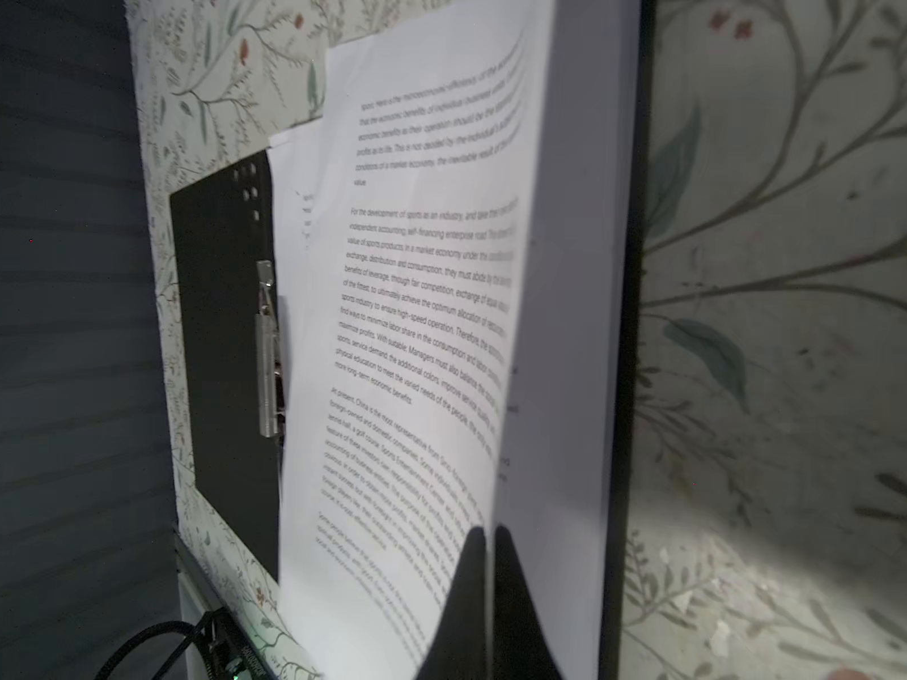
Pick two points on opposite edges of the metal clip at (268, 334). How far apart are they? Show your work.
Actual size ≈ 10.2 cm
Endpoints: (266, 260), (272, 436)
Size in the image = sqrt((272 - 266)^2 + (436 - 260)^2) = 176 px
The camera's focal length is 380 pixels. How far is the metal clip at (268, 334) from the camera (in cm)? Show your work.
Distance from the camera = focal length * actual size / size in the image = 380 * 10.2 / 176 = 22.0 cm
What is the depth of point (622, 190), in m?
0.11
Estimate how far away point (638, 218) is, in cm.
10.9
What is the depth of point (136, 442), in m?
0.52
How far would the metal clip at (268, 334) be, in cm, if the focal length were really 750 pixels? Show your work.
Distance from the camera = focal length * actual size / size in the image = 750 * 10.2 / 176 = 43.5 cm
